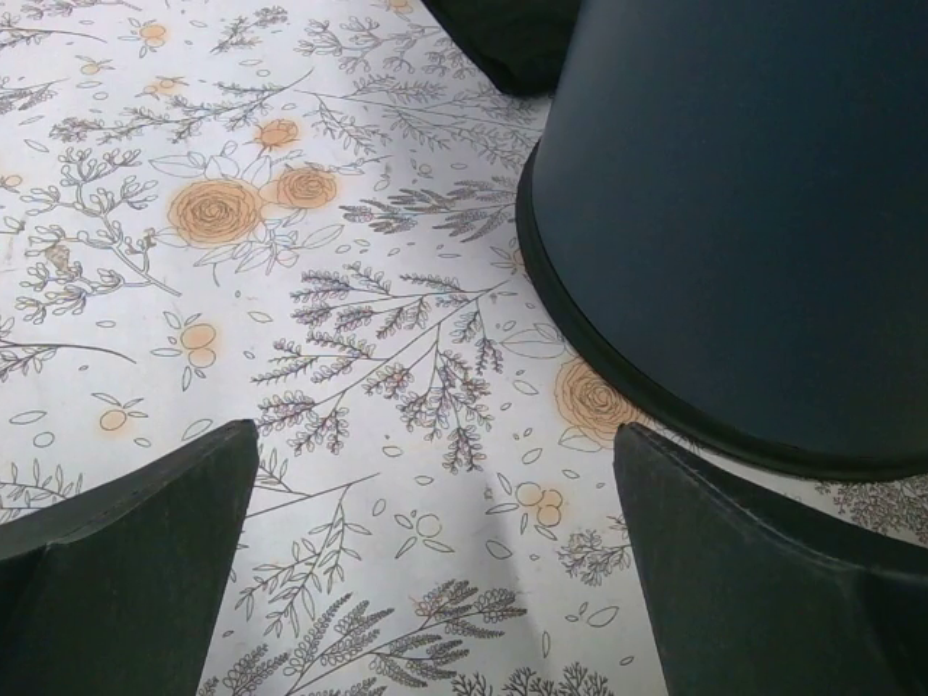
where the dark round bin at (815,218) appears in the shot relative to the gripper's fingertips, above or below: above
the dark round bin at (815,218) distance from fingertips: 11 cm
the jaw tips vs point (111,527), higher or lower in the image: higher
